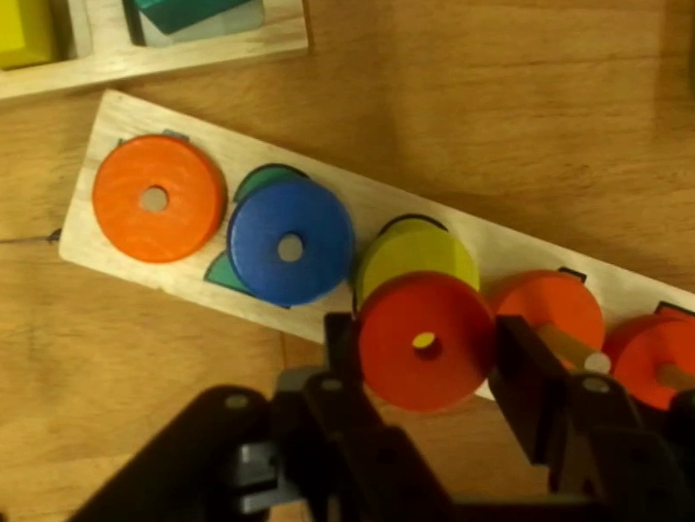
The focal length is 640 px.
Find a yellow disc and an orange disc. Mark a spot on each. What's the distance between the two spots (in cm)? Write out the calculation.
Yellow disc: pixel (416, 256), depth ≈ 18.2 cm
Orange disc: pixel (549, 303), depth ≈ 19.0 cm
Difference across the image ≈ 4.3 cm
Depth difference = 19.0 - 18.2 = 0.8 cm
Distance = √(difference across the image² + depth difference²) = √(4.3² + 0.8²) = 4.4 cm
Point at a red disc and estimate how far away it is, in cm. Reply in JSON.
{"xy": [665, 356], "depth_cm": 19.5}
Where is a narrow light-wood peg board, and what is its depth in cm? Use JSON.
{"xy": [501, 256], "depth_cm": 19.9}
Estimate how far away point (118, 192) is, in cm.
18.1
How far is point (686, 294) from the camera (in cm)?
20.4
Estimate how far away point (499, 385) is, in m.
0.163
